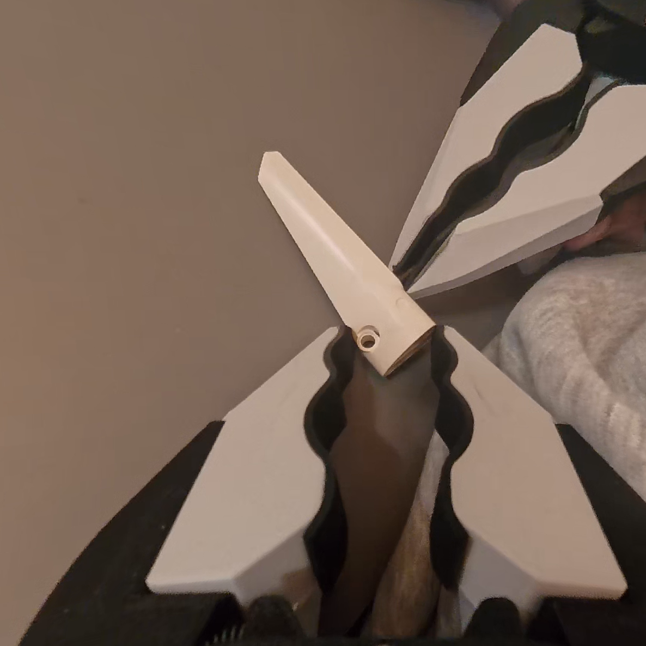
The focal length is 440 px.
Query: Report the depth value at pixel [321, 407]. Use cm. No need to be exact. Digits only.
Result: 10
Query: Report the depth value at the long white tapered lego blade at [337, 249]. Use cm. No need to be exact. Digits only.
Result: 15
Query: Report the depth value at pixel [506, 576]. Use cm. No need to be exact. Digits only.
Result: 6
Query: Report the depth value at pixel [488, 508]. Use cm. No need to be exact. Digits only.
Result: 7
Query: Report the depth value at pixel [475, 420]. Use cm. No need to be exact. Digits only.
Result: 9
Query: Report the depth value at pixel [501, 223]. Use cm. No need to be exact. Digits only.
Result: 13
